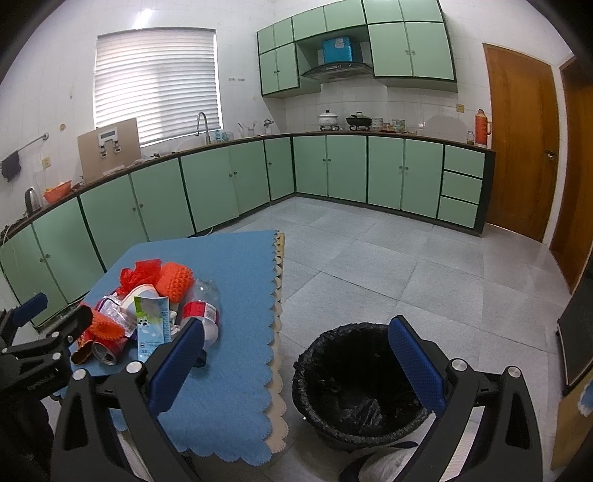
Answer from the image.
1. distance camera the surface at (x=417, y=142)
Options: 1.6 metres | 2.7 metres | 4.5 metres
1.6 metres
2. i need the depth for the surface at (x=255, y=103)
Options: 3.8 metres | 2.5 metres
2.5 metres
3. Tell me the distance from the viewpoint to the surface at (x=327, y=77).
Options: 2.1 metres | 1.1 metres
2.1 metres
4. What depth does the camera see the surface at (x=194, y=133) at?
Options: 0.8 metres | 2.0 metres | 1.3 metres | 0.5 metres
2.0 metres
